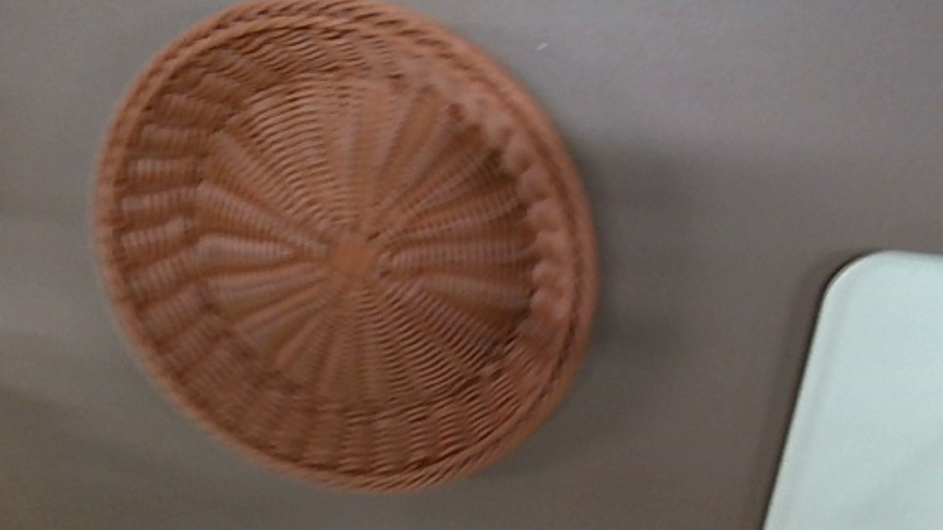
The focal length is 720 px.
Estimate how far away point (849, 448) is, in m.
0.47
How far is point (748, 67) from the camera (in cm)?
39.5
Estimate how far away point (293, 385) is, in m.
0.49
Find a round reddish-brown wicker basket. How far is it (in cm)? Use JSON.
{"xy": [343, 241], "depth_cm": 44.7}
